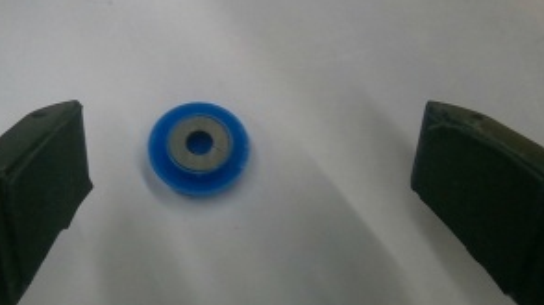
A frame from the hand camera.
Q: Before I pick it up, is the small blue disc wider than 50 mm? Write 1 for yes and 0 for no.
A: 0
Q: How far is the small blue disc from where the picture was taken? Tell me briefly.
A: Roughly 120 mm from the viewpoint.
